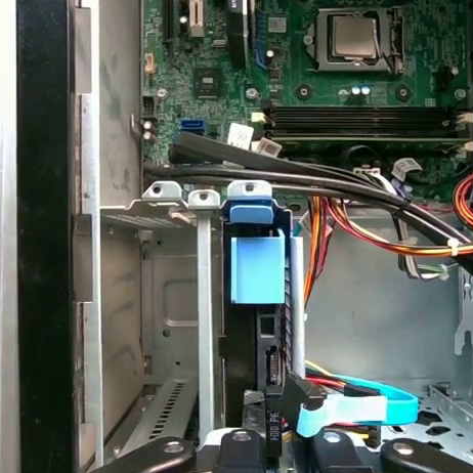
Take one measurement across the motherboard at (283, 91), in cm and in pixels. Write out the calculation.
Physical size ≈ 24.2 cm
Endpoints: (142, 91), (467, 91)
Size in the image = 467 - 142 = 325 px
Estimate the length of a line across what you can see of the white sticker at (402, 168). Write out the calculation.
Physical size ≈ 1.7 cm
Endpoints: (393, 175), (414, 161)
Size in the image = √((414 - 393)² + (175 - 161)²) = 25 px
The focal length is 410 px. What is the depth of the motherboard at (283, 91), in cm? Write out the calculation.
Depth = focal length × physical size / size in the image = 410 × 24.2 / 325 = 30.5 cm
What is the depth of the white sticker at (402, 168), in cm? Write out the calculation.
Depth = focal length × physical size / size in the image = 410 × 1.7 / 25 = 27.9 cm
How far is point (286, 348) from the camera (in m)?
0.167
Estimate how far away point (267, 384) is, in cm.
16.2
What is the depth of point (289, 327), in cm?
16.8
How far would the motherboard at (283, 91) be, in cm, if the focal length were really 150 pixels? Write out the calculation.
Depth = focal length × physical size / size in the image = 150 × 24.2 / 325 = 11.2 cm
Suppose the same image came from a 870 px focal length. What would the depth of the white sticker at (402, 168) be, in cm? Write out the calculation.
Depth = focal length × physical size / size in the image = 870 × 1.7 / 25 = 59.2 cm
